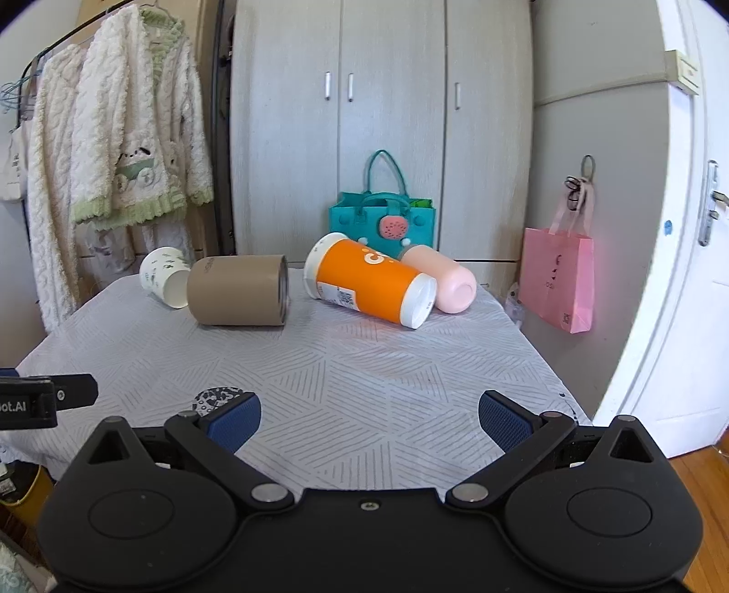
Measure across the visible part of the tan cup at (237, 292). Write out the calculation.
Physical size ≈ 7.4 cm
Edges: (237, 255), (237, 326)
Size in pixels = 326 − 255 = 71 px
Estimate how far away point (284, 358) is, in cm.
30.5
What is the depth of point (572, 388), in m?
0.886
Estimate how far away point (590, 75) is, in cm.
63.8
